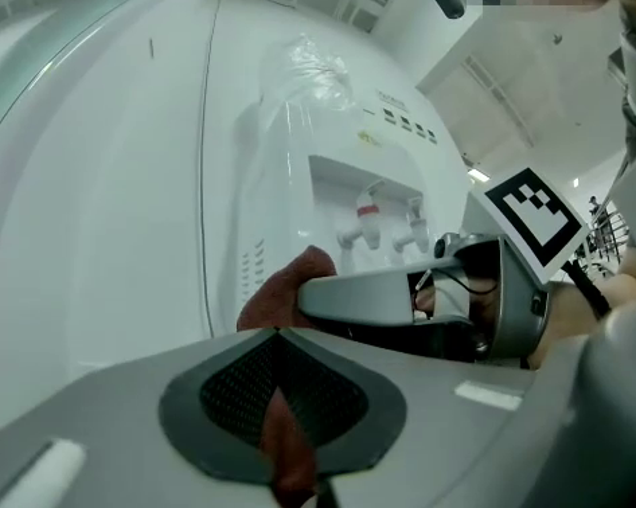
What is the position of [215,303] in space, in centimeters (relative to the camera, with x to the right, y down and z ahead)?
(-21.2, 10.9, 39.2)

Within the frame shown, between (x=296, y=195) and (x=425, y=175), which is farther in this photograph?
(x=425, y=175)

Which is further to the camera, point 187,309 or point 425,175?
point 425,175

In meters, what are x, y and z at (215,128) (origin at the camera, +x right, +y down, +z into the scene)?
(-0.282, -0.362, 0.465)

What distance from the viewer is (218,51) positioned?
536mm

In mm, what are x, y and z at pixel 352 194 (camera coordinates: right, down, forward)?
(50, -82, 277)

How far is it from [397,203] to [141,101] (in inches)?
29.48

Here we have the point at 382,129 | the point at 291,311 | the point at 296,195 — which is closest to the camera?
the point at 291,311

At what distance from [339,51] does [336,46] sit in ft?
0.32

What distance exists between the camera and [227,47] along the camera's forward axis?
56.5cm

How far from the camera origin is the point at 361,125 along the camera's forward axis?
0.951ft

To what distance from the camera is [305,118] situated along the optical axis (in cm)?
23.1

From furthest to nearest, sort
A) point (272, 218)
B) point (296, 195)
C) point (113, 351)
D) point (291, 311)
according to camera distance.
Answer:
point (113, 351)
point (272, 218)
point (296, 195)
point (291, 311)

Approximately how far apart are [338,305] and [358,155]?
21.9 centimetres

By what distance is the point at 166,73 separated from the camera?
41.1cm

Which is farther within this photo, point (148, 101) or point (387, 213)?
point (148, 101)

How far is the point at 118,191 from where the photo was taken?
0.32 metres

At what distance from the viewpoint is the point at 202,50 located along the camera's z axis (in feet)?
1.65

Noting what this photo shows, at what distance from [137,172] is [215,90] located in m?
0.40

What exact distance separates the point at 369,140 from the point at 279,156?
15.2 centimetres

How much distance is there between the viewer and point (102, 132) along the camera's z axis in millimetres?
292

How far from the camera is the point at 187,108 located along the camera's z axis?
43.3 cm

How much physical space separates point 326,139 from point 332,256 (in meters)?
0.15
